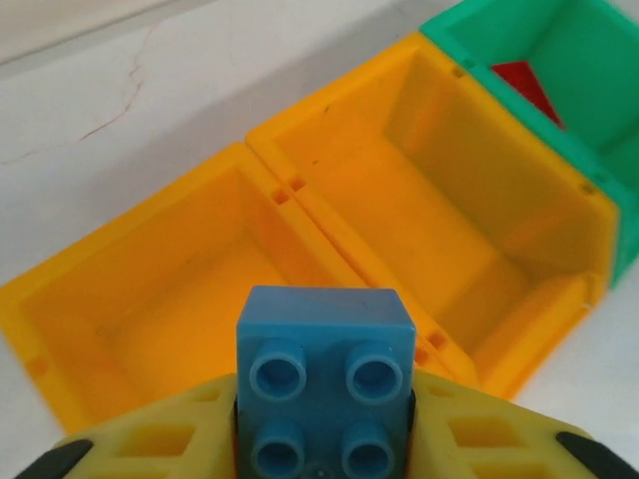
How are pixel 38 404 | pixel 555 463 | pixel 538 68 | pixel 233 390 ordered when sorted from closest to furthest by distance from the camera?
1. pixel 555 463
2. pixel 233 390
3. pixel 38 404
4. pixel 538 68

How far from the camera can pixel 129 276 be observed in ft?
0.625

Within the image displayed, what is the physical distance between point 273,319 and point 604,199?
196 mm

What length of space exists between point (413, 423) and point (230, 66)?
0.937 feet

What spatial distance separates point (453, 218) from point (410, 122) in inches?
2.71

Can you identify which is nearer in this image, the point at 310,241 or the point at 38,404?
the point at 310,241

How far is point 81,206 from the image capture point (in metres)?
0.245

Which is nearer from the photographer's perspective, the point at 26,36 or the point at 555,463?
the point at 555,463

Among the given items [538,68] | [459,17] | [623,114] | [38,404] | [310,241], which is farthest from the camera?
[538,68]

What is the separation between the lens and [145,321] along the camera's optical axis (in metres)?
0.222

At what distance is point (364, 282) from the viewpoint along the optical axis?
170mm

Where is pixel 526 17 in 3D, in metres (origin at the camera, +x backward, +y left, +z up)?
(-0.277, -0.141, 0.151)

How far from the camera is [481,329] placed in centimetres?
24.5

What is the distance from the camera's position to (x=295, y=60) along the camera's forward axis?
306 millimetres

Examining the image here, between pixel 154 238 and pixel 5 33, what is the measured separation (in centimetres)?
22.7

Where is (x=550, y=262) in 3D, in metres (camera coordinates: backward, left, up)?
(-0.236, -0.134, -0.014)

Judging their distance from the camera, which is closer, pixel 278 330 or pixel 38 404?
pixel 278 330

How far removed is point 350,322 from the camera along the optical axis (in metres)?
0.072

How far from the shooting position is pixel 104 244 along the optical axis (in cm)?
16.2

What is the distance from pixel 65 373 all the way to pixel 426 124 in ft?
0.734

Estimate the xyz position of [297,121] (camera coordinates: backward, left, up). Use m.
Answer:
(-0.192, 0.010, 0.055)

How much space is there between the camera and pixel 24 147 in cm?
25.4

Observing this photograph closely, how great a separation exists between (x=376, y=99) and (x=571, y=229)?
0.413ft
